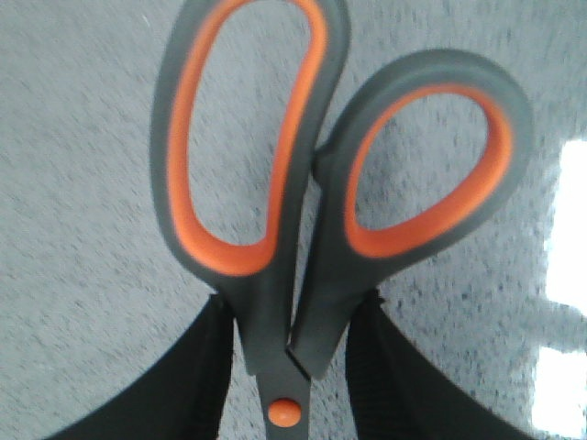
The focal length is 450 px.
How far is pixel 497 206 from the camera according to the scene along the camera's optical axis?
0.344 feet

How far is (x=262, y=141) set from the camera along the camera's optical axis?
11.16 inches

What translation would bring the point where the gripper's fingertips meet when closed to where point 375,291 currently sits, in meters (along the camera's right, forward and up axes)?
(0.020, -0.008, 0.011)

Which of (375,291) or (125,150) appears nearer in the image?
(375,291)

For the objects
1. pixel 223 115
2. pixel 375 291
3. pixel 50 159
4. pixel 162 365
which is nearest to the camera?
pixel 162 365

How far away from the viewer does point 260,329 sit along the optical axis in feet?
0.36

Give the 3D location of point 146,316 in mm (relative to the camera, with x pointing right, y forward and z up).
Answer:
(-100, 307, -77)

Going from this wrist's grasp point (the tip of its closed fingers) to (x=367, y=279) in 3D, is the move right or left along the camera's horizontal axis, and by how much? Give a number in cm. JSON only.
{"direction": "right", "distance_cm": 1.8}

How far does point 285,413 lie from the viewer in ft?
0.39

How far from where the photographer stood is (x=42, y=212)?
0.34 meters

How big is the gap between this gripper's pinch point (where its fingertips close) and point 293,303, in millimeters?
10

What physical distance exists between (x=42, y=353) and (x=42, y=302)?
37 millimetres

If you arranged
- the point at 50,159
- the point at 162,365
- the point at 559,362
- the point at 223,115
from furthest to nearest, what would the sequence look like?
the point at 50,159 > the point at 223,115 > the point at 559,362 > the point at 162,365

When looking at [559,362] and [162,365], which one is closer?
[162,365]

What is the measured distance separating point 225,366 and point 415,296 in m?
0.17

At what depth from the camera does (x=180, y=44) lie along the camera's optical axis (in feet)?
0.33

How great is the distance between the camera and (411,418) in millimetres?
67

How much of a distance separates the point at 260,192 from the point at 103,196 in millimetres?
122

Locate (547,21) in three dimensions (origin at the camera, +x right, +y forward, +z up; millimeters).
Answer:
(128, 232, 92)

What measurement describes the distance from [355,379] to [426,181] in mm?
164

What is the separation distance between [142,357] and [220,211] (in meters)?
0.11

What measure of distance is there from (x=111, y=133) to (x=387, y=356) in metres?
0.29

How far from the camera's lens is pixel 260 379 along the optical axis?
0.380 ft

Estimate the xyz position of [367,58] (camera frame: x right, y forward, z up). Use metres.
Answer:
(0.042, 0.263, 0.083)

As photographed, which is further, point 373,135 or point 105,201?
point 105,201

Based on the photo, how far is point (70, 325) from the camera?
0.33 meters

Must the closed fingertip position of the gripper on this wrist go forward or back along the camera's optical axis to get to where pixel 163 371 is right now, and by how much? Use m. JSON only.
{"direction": "back", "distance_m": 0.038}
